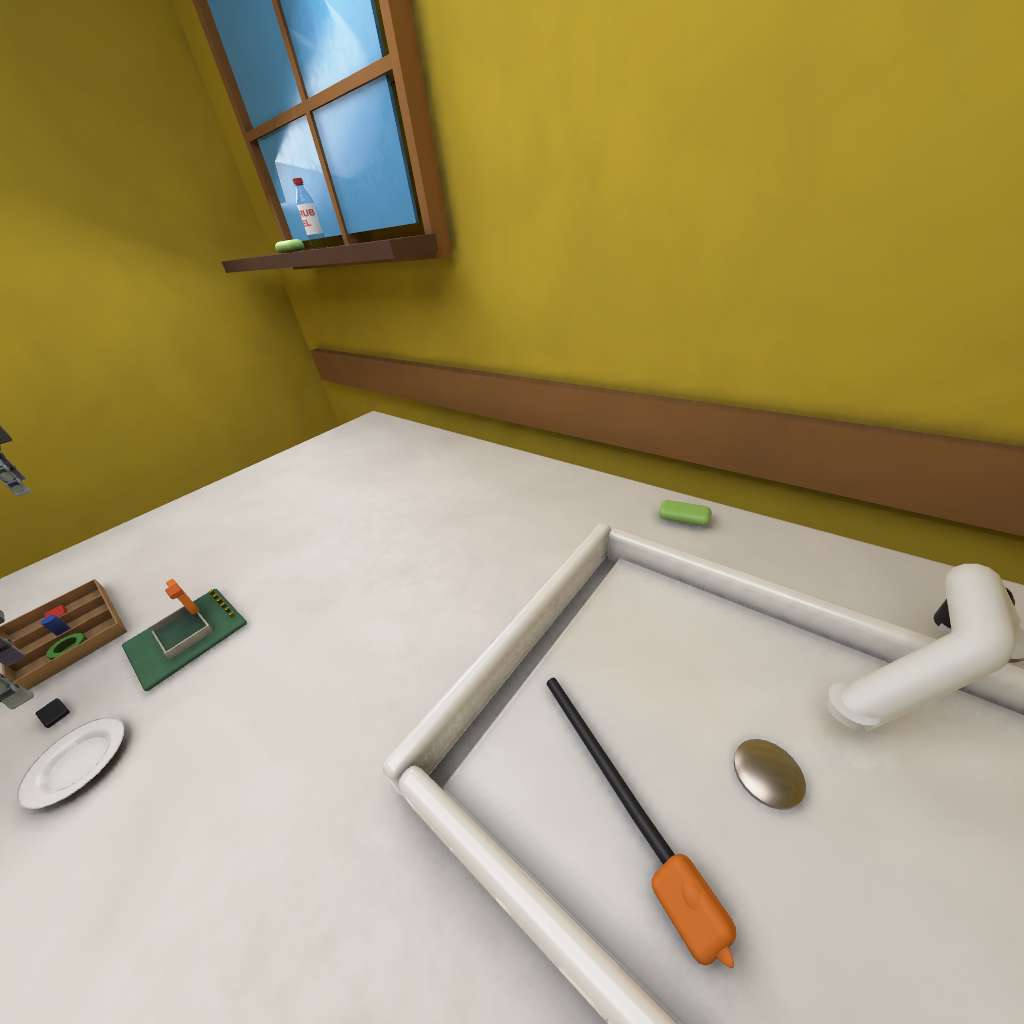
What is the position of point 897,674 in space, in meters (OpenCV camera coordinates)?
(0.414, 0.174, 0.427)

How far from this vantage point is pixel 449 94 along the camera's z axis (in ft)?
3.230

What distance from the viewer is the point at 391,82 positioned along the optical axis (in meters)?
1.038

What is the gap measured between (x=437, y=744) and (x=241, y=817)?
0.265 meters

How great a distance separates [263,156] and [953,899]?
7.598 ft

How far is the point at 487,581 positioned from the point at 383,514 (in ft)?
1.265

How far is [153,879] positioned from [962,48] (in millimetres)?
1476

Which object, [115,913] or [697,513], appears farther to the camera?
[697,513]

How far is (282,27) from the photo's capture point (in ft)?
3.544

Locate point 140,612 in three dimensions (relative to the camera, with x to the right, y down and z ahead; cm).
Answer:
(-77.1, 20.9, 82.6)

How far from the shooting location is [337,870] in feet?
1.479

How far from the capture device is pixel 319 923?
1.368 ft

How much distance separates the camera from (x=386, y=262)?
1416 millimetres

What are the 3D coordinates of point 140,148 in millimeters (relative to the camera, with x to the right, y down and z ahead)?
(-1375, -1345, 1473)

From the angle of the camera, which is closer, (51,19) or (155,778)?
(155,778)

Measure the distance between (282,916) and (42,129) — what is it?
229.2 cm

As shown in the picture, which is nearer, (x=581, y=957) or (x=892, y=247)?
(x=581, y=957)

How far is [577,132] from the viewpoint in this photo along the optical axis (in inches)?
33.92

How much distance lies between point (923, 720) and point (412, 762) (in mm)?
617

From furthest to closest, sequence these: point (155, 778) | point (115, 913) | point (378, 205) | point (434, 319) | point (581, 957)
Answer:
1. point (434, 319)
2. point (378, 205)
3. point (155, 778)
4. point (115, 913)
5. point (581, 957)

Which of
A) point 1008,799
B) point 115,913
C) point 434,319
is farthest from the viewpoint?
point 434,319

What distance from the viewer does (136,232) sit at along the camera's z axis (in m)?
1.527

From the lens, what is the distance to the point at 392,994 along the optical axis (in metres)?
0.373
